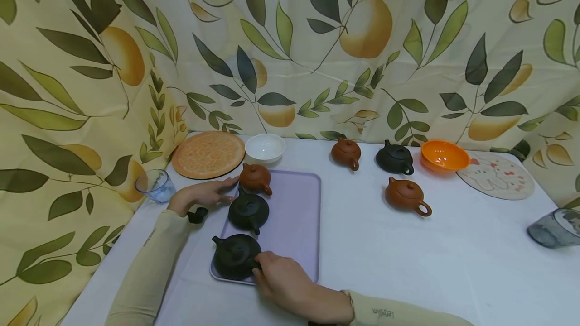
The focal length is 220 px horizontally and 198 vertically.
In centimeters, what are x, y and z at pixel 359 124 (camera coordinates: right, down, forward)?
(21.9, -12.0, 60.6)

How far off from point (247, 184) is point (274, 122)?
0.24m

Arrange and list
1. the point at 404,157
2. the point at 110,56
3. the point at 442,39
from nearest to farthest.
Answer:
the point at 110,56, the point at 442,39, the point at 404,157

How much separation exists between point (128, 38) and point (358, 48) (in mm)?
463

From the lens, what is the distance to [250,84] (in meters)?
0.56

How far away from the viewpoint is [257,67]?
51.3 centimetres

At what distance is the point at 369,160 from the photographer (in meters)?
0.62

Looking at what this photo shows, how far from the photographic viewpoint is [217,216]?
0.51 m

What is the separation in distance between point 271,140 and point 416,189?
1.252ft

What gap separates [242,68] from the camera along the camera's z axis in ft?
1.71

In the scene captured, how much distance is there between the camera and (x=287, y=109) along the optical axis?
604 mm

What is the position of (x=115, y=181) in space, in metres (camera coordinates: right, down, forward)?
(-0.345, 0.041, 0.454)

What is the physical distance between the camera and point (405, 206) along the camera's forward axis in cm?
49.5

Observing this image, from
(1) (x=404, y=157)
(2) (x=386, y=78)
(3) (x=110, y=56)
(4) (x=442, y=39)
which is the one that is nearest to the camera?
(3) (x=110, y=56)

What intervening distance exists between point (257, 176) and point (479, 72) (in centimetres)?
53.7

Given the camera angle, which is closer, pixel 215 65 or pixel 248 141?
pixel 215 65

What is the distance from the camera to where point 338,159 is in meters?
0.61

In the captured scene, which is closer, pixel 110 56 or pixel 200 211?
pixel 110 56

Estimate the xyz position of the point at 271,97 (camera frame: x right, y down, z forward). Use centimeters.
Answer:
(-2.5, -19.6, 58.1)

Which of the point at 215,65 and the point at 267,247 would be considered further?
the point at 215,65

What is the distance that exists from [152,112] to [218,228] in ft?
1.10

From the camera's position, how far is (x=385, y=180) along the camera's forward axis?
57.6cm

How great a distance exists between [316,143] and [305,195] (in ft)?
0.72
